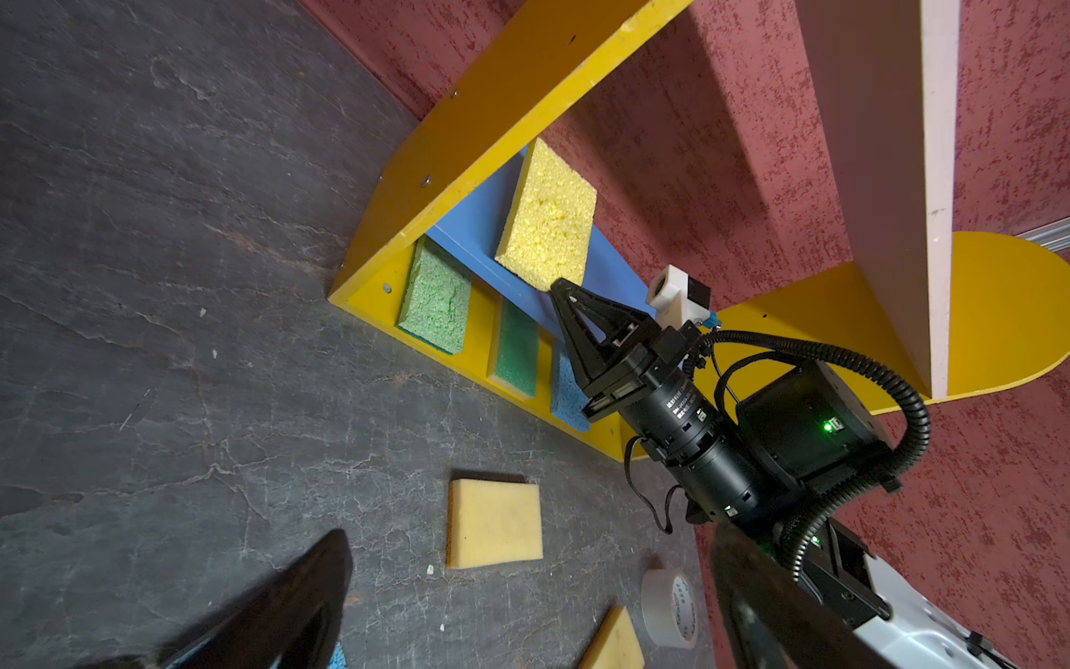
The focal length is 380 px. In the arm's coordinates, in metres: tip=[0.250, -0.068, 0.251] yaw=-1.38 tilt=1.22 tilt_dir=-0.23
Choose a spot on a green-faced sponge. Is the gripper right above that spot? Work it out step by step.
Green-faced sponge: pixel (515, 349)
Going straight down, the gripper lands at: (226, 573)
Gap right in the picture ~ 0.216 m
Gap up in the picture ~ 0.226 m
Picture right, in the arm's axes = (cos(yaw), sin(yaw)) = (cos(-1.38), sin(-1.38)) = (0.190, -0.982)
Picture up, in the arm's axes = (-sin(yaw), cos(yaw)) = (0.982, 0.190)
Move = gap right * picture right + gap up * picture up = 0.216 * (0.190, -0.982) + 0.226 * (0.982, 0.190) = (0.263, -0.169) m
New position = tip + move = (0.250, -0.068) + (0.263, -0.169) = (0.513, -0.237) m
Distance to move = sqrt(0.263**2 + (-0.169)**2) = 0.313 m
Lined up (within 0.02 m)? 0.313 >= 0.02, so no
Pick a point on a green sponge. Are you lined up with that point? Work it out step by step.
Green sponge: pixel (434, 303)
Going straight down, the gripper lands at: (226, 573)
Gap right in the picture ~ 0.095 m
Gap up in the picture ~ 0.227 m
Picture right, in the arm's axes = (cos(yaw), sin(yaw)) = (cos(-1.38), sin(-1.38)) = (0.190, -0.982)
Picture up, in the arm's axes = (-sin(yaw), cos(yaw)) = (0.982, 0.190)
Move = gap right * picture right + gap up * picture up = 0.095 * (0.190, -0.982) + 0.227 * (0.982, 0.190) = (0.241, -0.050) m
New position = tip + move = (0.250, -0.068) + (0.241, -0.050) = (0.491, -0.118) m
Distance to move = sqrt(0.241**2 + (-0.050)**2) = 0.246 m
Lined up (within 0.02 m)? 0.246 >= 0.02, so no
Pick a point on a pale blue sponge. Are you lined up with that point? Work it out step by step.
Pale blue sponge: pixel (565, 394)
Going straight down, the gripper lands at: (226, 573)
Gap right in the picture ~ 0.326 m
Gap up in the picture ~ 0.208 m
Picture right, in the arm's axes = (cos(yaw), sin(yaw)) = (cos(-1.38), sin(-1.38)) = (0.190, -0.982)
Picture up, in the arm's axes = (-sin(yaw), cos(yaw)) = (0.982, 0.190)
Move = gap right * picture right + gap up * picture up = 0.326 * (0.190, -0.982) + 0.208 * (0.982, 0.190) = (0.266, -0.281) m
New position = tip + move = (0.250, -0.068) + (0.266, -0.281) = (0.516, -0.349) m
Distance to move = sqrt(0.266**2 + (-0.281)**2) = 0.387 m
Lined up (within 0.02 m)? 0.387 >= 0.02, so no
